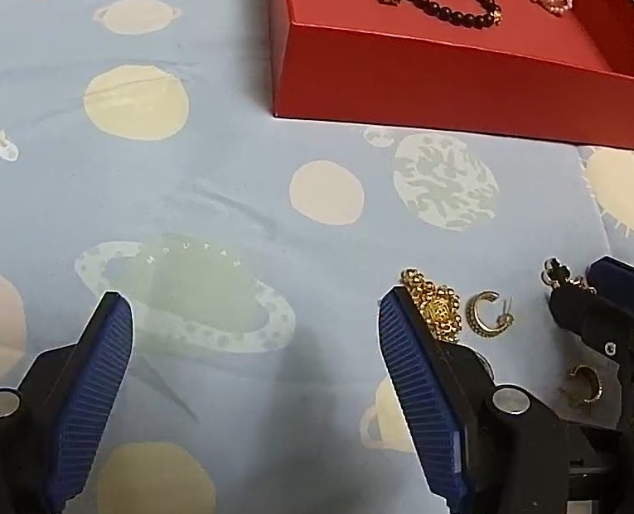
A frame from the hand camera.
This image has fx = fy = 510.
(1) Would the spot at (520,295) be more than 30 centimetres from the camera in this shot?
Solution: No
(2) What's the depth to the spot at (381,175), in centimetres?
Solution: 20.7 centimetres, roughly.
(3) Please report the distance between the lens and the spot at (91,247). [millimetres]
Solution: Estimated at 163 millimetres.
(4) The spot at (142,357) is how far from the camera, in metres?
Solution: Close to 0.151 metres.
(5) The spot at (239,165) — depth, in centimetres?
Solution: Around 19.4 centimetres.
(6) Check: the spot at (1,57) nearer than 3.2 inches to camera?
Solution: No
